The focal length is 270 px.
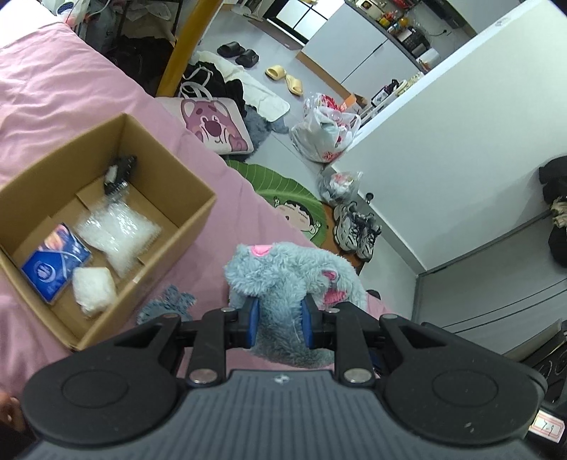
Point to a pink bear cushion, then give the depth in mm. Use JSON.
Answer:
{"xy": [212, 127], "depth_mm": 902}

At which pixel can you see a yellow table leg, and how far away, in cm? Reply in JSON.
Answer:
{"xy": [184, 46], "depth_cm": 66.6}

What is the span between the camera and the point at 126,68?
0.74 meters

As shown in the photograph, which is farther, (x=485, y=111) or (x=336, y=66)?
(x=336, y=66)

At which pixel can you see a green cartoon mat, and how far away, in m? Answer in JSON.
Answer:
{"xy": [293, 201], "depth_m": 1.124}

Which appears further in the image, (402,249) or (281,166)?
(402,249)

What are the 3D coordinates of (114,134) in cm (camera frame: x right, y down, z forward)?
(-18.8, -11.7, 23.9)

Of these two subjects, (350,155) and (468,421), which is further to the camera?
(350,155)

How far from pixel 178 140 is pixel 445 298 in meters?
1.45

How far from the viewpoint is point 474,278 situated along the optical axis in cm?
111.4

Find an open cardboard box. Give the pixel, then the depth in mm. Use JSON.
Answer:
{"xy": [177, 166], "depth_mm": 249}

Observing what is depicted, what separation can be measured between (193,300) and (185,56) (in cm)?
84.9

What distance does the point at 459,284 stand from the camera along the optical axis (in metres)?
1.19

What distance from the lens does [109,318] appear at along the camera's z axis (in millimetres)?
153

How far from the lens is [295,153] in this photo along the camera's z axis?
1.29 metres

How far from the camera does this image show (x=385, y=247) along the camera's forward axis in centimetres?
142.3

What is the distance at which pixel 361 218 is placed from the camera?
115.3cm

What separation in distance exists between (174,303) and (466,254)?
5.114 ft

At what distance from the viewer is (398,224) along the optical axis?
4.499 ft

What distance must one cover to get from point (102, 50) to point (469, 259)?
2.10 meters

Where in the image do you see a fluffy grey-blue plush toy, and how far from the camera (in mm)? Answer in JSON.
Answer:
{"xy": [283, 276], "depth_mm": 140}

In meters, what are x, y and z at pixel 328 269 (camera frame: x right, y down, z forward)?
(0.028, 0.019, 0.152)
